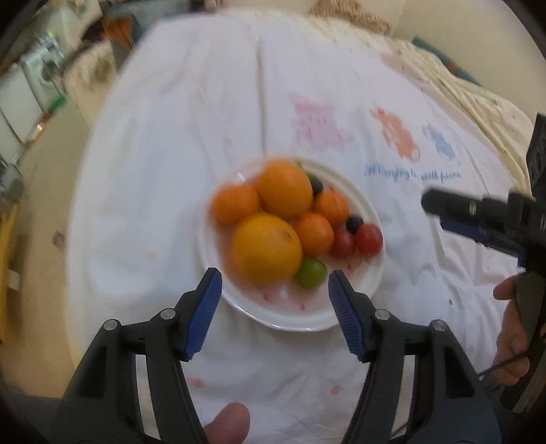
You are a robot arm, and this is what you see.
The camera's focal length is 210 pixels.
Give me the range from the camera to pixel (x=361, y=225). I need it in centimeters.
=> 22.4 cm
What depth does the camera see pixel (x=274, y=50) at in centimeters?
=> 40.1 cm
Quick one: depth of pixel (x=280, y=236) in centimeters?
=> 16.9 cm
